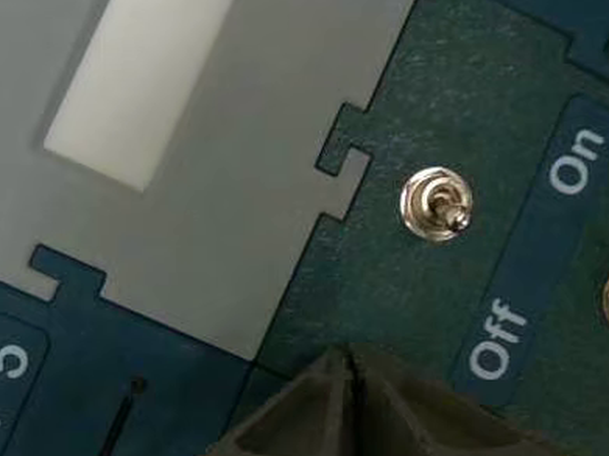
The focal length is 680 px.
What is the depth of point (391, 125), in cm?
15.4
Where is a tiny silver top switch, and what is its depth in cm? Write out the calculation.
Location: (436, 207)
Endpoints: (436, 167), (436, 242)
Apparent span = 242 − 167 = 75 px
True span ≈ 1.7 cm
Distance = focal length × true span / apparent span = 680 × 1.7 / 75 = 15.4 cm
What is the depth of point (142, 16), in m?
0.15
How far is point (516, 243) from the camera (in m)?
0.16
